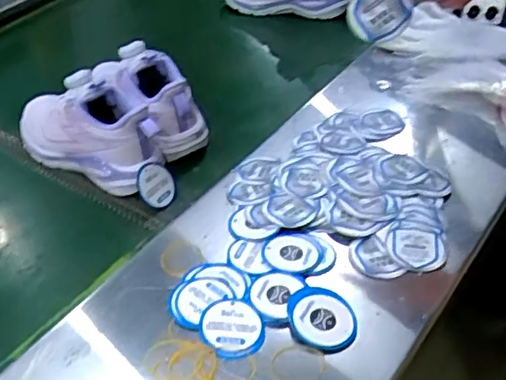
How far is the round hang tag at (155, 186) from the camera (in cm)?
59.4
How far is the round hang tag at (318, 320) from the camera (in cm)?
43.1
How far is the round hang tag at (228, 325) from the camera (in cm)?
43.5
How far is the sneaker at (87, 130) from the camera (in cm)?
63.0
